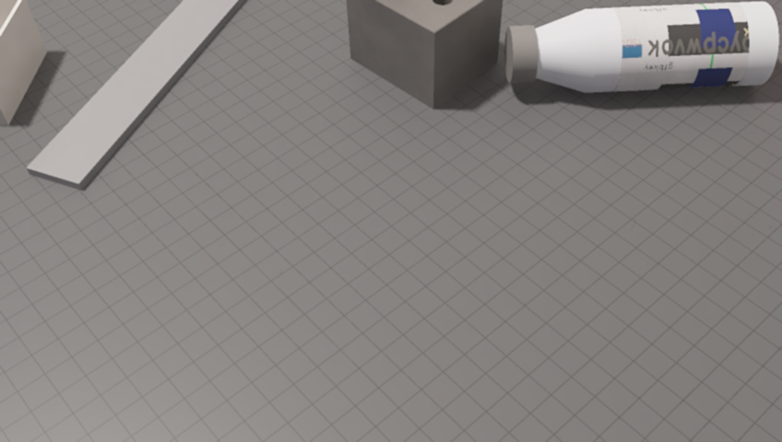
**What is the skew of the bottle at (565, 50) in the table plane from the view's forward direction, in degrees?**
89

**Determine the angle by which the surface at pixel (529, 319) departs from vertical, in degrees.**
90

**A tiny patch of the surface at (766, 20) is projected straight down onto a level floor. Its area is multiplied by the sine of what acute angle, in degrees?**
70

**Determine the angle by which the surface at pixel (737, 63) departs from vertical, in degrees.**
12

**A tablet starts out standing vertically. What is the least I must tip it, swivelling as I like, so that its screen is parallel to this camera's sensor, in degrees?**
49

